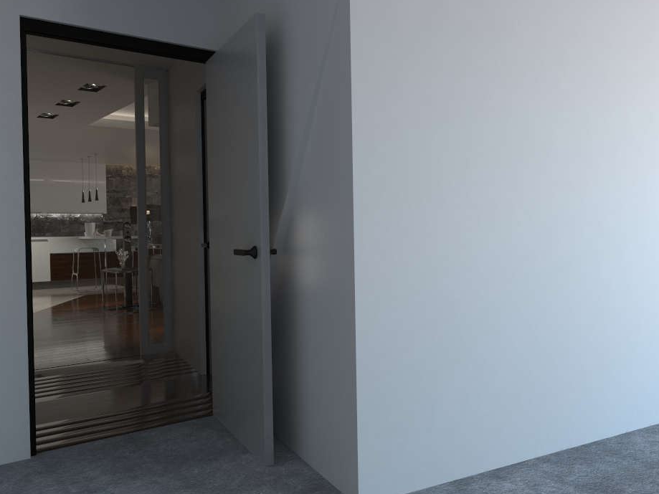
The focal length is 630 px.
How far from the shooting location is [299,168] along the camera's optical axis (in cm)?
289

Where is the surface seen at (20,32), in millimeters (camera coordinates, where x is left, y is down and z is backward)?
(1449, -1016, -3179)

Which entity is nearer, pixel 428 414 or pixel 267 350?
pixel 428 414

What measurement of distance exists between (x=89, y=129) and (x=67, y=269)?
479 cm

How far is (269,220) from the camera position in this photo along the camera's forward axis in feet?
10.3

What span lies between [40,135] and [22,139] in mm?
7216

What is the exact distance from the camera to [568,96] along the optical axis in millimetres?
2872

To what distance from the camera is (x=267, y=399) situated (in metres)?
2.90

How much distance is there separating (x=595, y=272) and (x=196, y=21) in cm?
254

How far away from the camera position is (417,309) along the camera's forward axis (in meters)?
2.53

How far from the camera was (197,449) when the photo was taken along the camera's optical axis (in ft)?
10.5

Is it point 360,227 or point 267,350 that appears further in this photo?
point 267,350

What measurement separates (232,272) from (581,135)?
1.87 m

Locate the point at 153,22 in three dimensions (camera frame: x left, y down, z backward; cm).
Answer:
(93, -120, -349)

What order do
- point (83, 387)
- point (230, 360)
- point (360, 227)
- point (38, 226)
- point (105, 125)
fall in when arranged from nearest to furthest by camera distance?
point (360, 227), point (230, 360), point (83, 387), point (105, 125), point (38, 226)

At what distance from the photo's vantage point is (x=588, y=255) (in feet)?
9.66

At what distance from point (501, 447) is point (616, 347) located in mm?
840

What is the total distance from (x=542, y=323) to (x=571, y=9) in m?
1.49

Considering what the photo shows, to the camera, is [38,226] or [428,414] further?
[38,226]

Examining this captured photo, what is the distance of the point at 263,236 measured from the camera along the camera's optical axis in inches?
113

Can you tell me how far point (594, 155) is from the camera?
2951 millimetres

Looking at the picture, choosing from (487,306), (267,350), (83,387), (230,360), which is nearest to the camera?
(487,306)

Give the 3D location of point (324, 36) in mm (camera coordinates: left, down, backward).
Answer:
(19, -854, -2575)
